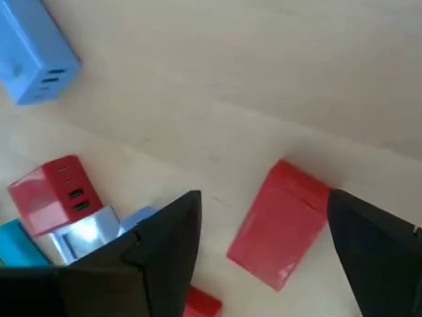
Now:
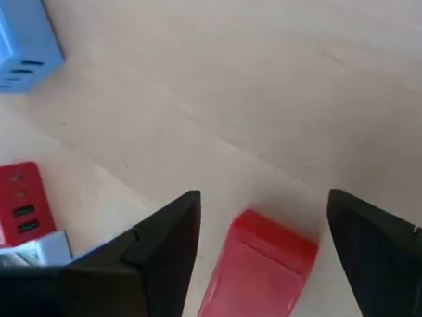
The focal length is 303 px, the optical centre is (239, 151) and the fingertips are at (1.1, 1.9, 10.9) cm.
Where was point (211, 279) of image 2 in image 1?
[244, 220]
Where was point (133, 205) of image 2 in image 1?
[165, 174]
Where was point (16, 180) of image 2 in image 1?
[62, 171]
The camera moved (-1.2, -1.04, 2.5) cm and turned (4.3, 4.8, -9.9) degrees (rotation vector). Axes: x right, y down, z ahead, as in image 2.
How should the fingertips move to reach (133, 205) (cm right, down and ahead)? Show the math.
In image 1: (165, 174)
Lens distortion: small
Without the rotation = (165, 174) rotated by (-4.3, -4.8, 9.9) degrees = (132, 182)
Disparity in y = 182 - 205 = -23 px
Pixels from centre = 182 - 151 = 31 px
Depth = (focal length * move down - pixels from centre * move ahead) / disparity = (303 * (-1.04) - 31 * 2.5) / (-23) = (-315.12 - 77.5) / (-23) = -392.62 / (-23) = 17.1 cm
Right of the camera = (x - centre x) * depth / focal length = (133 - 239) * 17.1 / 303 = -6.0 cm
Down from the camera = (y - centre y) * depth / focal length = (205 - 151) * 17.1 / 303 = 3.0 cm
From the fingertips = (right, down, depth) - fingertips = (-6.0, 3.0, 17.1) - (1.1, 1.9, 10.9) = (-7.1, 1.1, 6.2) cm
Would closing now pinch that exact spot? no
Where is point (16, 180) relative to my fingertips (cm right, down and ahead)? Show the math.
In image 1: (62, 171)
Lens distortion: small
Without the rotation = (62, 171) rotated by (-4.3, -4.8, 9.9) degrees = (22, 161)
Disparity in y = 161 - 180 = -19 px
Pixels from centre = 161 - 151 = 10 px
Depth = (focal length * move down - pixels from centre * move ahead) / disparity = (303 * (-1.04) - 10 * 2.5) / (-19) = (-315.12 - 25) / (-19) = -340.12 / (-19) = 17.9 cm
Right of the camera: about -13.4 cm
Down from the camera: about 1.7 cm
From the fingertips = (right, down, depth) - fingertips = (-13.4, 1.7, 17.9) - (1.1, 1.9, 10.9) = (-14.5, -0.2, 7.0) cm
Would closing now pinch that exact spot? no
